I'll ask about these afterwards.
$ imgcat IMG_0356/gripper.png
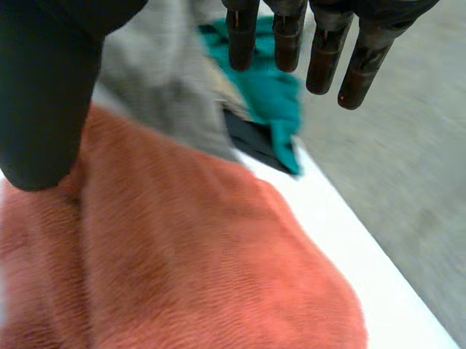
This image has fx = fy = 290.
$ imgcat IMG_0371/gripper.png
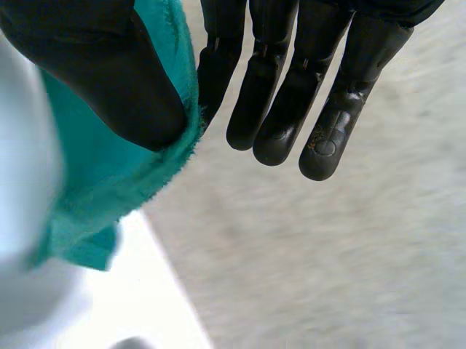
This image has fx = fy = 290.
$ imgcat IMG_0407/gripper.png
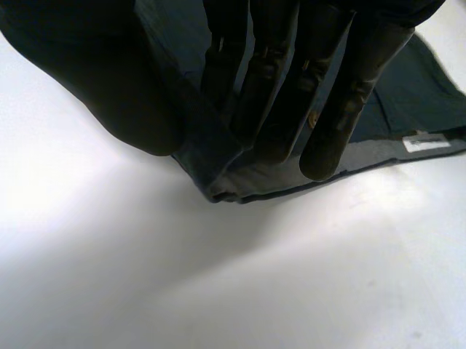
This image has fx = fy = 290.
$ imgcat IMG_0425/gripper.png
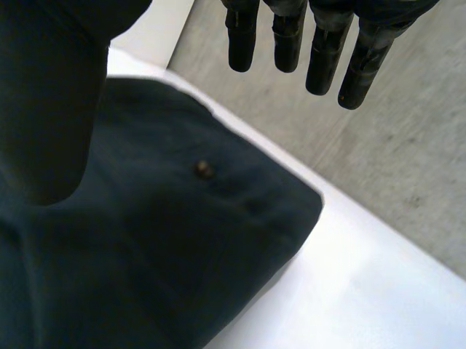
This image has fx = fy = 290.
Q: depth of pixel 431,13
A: about 21.3 in
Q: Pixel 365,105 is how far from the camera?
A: about 24.2 in
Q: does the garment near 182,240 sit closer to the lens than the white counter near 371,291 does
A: yes
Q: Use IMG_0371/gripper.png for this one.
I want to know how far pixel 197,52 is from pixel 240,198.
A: about 12.8 in
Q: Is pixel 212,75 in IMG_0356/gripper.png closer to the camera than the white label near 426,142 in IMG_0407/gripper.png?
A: no
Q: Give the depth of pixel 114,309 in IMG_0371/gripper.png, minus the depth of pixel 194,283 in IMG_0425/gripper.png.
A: 10.0 in
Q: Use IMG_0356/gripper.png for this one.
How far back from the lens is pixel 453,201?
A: about 21.4 in
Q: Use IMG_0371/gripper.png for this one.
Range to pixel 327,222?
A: about 22.3 in
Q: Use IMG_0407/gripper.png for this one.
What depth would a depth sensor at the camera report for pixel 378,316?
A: about 7.7 in
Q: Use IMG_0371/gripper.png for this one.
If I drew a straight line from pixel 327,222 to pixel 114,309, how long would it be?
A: about 16.0 in
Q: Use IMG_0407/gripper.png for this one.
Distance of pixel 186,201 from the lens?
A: about 7.3 in
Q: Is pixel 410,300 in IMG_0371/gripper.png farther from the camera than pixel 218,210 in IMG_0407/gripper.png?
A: yes
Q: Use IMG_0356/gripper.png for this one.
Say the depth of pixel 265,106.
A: about 20.0 in
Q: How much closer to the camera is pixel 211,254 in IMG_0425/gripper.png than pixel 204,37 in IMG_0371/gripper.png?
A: 17.9 in
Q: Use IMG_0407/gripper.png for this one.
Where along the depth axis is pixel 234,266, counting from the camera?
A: about 7.0 in
